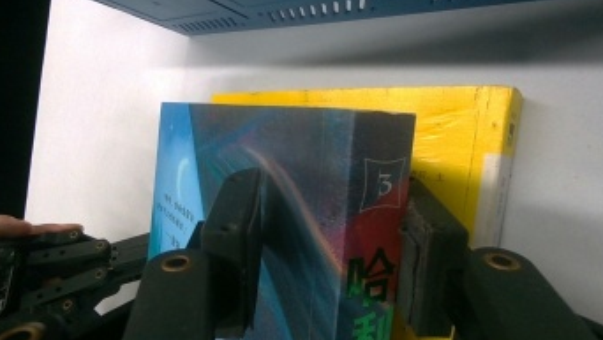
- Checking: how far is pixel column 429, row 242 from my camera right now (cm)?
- 7.2 centimetres
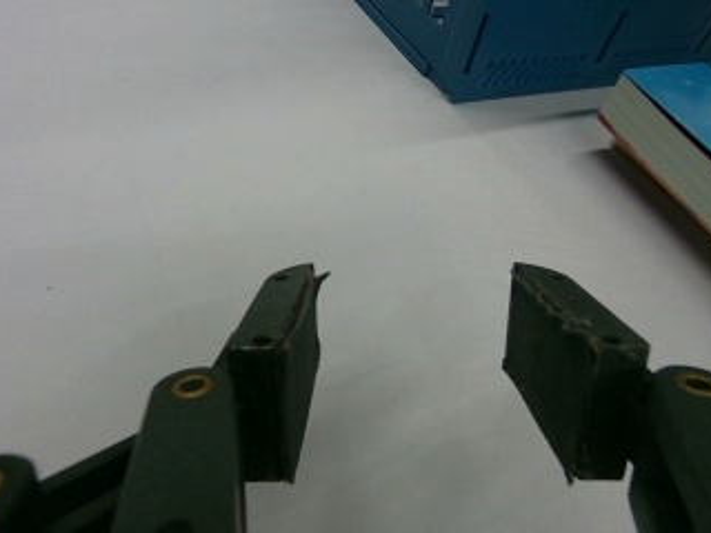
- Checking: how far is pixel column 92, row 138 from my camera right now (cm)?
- 16.8 centimetres
